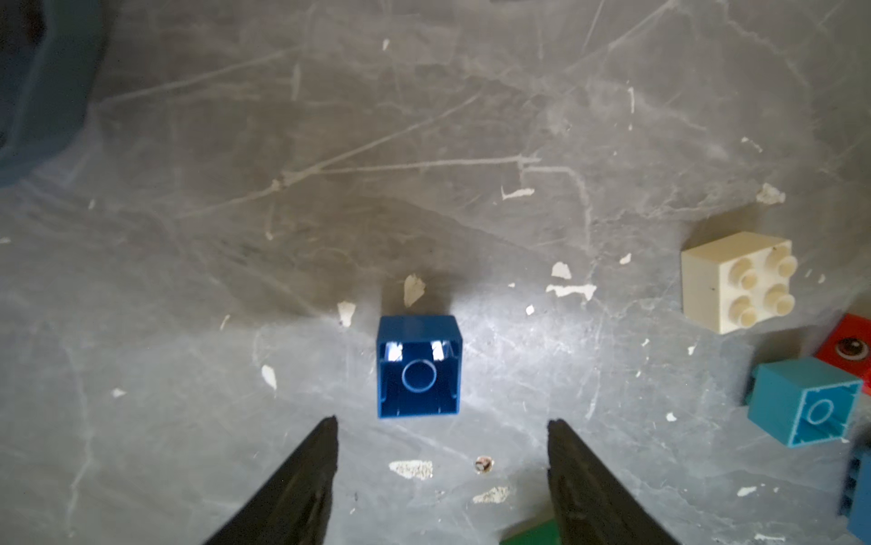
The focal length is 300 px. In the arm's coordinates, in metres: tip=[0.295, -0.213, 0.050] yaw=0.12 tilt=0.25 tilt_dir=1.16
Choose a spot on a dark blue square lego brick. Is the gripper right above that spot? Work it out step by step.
Dark blue square lego brick: pixel (418, 347)
Where the gripper would land: (430, 387)
Offset right in the image ≈ -0.004 m
Offset up in the image ≈ 0.017 m
Image right, in the arm's axes = (cos(yaw), sin(yaw)) = (cos(0.12), sin(0.12)) = (0.993, 0.120)
Image up, in the arm's axes = (-sin(yaw), cos(yaw)) = (-0.120, 0.993)
Move = offset right × image right + offset up × image up = -0.004 × (0.993, 0.120) + 0.017 × (-0.120, 0.993) = (-0.006, 0.016) m
Goal = tip + move = (0.295, -0.213) + (-0.006, 0.016) = (0.289, -0.197) m
Length of the move = √((-0.006)² + 0.016²) = 0.017 m
Lined up (within 0.02 m)? 0.017 < 0.02, so yes
